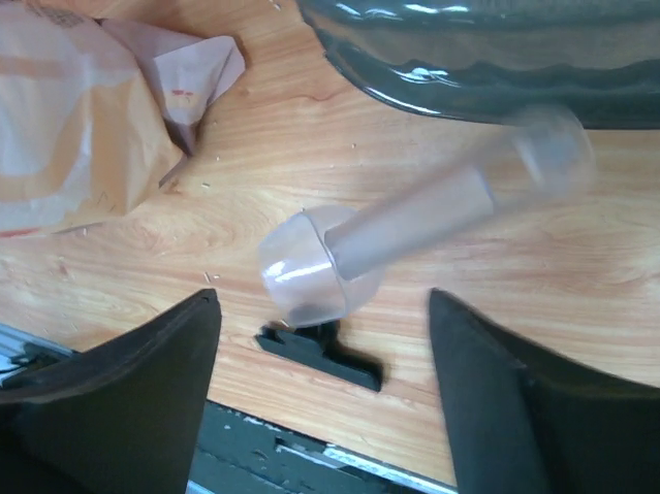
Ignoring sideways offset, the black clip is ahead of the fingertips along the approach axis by 5.7 cm.
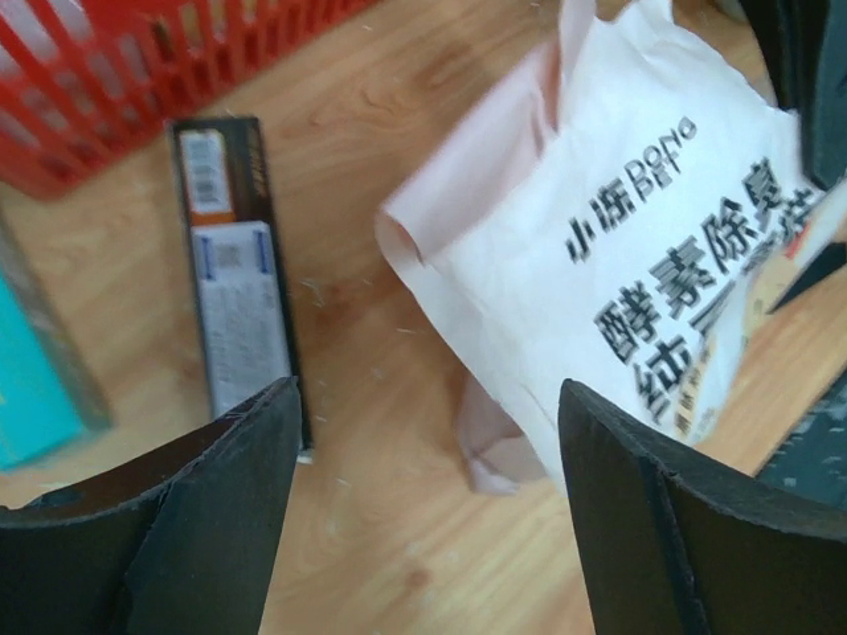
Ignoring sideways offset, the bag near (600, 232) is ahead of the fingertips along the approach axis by 5.7 cm.
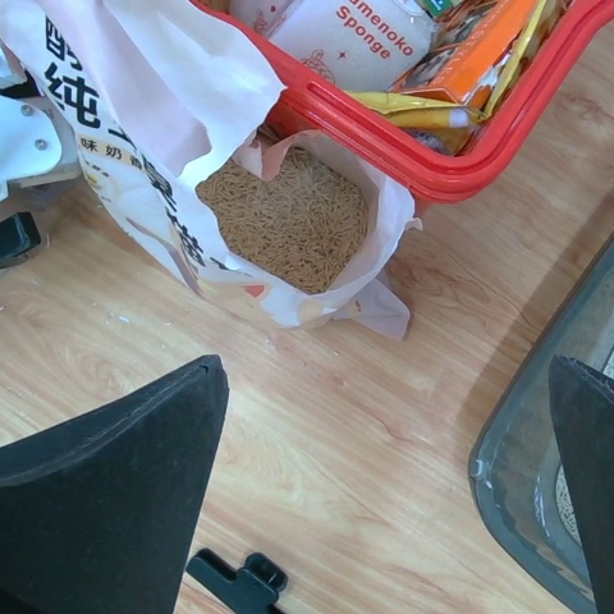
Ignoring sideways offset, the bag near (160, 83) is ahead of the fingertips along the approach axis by 10.5 cm.
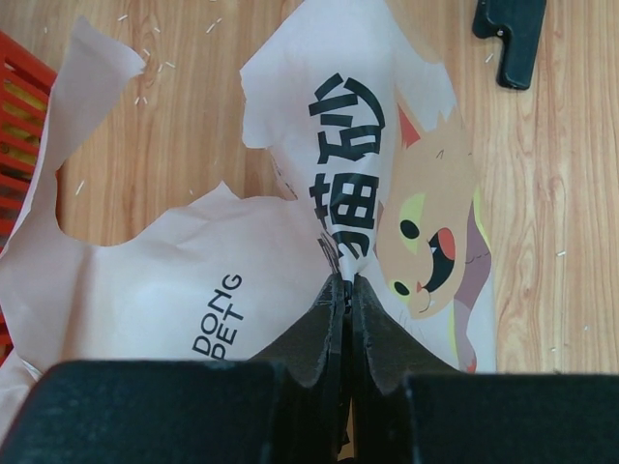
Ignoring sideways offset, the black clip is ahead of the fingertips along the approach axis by 20.6 cm.
